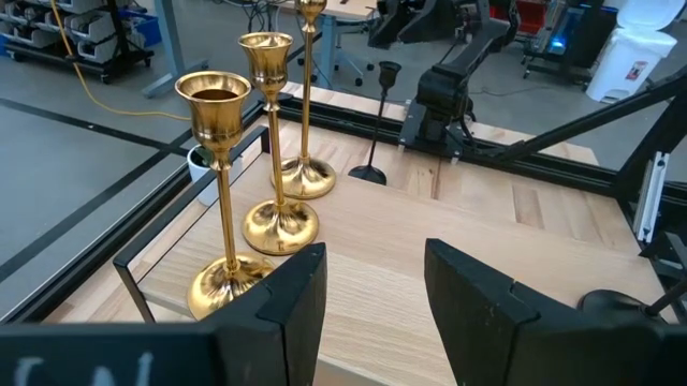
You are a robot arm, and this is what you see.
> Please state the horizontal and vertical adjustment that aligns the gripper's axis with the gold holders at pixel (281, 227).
left: 0.065 m, then down: 0.069 m
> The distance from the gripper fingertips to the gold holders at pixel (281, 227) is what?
0.193 m
